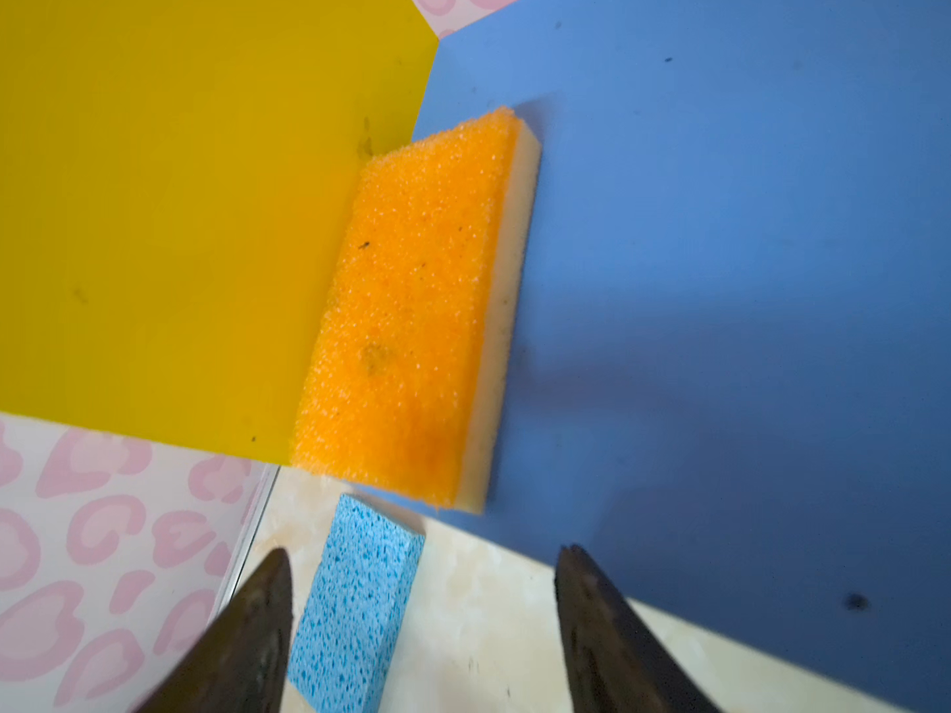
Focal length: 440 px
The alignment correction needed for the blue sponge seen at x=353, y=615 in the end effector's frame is 4.3 cm to the left and 20.5 cm down.
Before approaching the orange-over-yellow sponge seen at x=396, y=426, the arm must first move 0.6 cm to the left and 0.5 cm up.
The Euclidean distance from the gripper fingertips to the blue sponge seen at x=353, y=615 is 24.0 cm.
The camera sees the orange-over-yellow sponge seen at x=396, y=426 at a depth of 12.7 cm.
